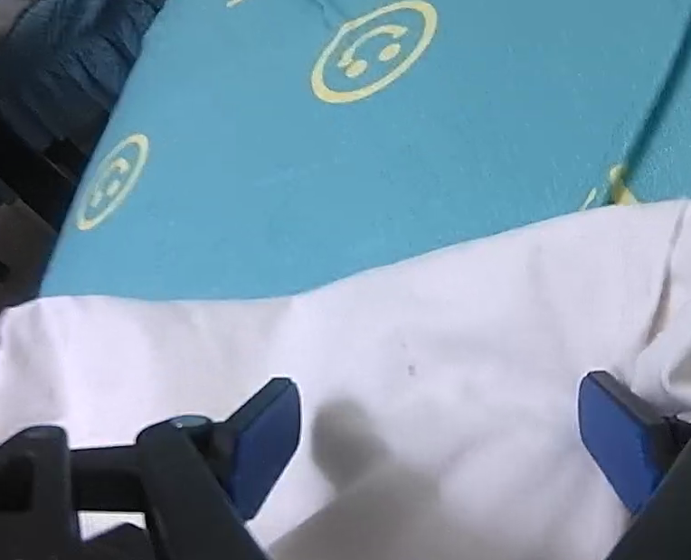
When you look at this photo, can you tell me which of the two, pixel x=105, y=151 or pixel x=381, y=327, is positioned farther away from the camera that took it?
Answer:
pixel x=105, y=151
checking depth order, pixel x=581, y=297 or pixel x=29, y=340 nearer the camera?
Answer:
pixel x=581, y=297
Checking: how far is pixel x=190, y=116 from my camera right now? Give it in cm.
Answer:
41.9
Tell me: pixel x=77, y=128 or pixel x=319, y=348, which is nearer the camera?
Answer:
pixel x=319, y=348
Calculate the distance from pixel x=581, y=297 to pixel x=77, y=128. Give it in cm.
Answer:
113.0
